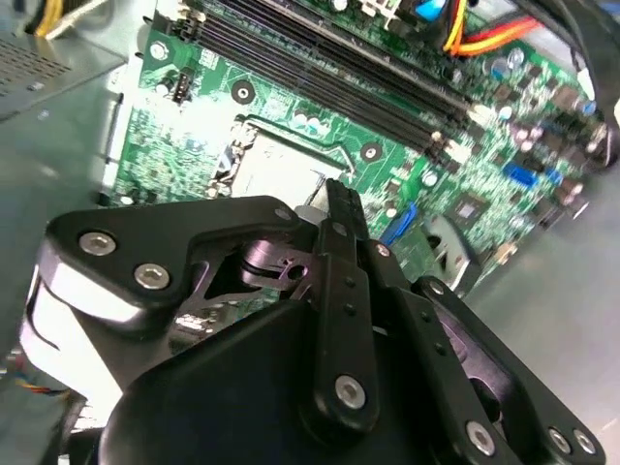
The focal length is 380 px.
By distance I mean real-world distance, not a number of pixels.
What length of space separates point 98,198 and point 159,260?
0.19m

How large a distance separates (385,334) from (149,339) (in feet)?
0.18

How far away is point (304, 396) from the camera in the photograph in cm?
6.5

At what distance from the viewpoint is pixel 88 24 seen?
182 mm

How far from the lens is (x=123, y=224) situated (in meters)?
0.08

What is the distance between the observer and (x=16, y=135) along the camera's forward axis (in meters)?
0.12

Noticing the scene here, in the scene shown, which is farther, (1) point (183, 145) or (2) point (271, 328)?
(1) point (183, 145)

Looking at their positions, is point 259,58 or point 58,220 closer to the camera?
point 58,220

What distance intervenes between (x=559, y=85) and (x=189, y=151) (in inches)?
7.75

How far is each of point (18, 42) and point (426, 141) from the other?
18.9cm

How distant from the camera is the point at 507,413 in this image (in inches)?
3.60

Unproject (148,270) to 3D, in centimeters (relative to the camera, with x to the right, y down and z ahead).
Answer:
(-3.0, 0.8, 7.2)

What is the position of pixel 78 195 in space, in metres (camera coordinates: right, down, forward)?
(-0.122, -0.019, 0.201)

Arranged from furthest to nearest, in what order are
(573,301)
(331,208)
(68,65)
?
(573,301)
(68,65)
(331,208)

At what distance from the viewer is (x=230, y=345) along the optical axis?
2.77 inches

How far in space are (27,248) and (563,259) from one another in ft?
0.98

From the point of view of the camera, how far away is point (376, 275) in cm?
11.3

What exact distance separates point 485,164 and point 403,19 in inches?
3.76

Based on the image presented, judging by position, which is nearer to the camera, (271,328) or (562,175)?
(271,328)

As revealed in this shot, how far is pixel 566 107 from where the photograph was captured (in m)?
0.20

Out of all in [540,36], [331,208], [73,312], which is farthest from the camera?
[540,36]

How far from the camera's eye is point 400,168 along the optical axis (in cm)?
21.8

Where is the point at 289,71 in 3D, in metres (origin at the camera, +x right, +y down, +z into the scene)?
(-0.010, -0.077, 0.184)
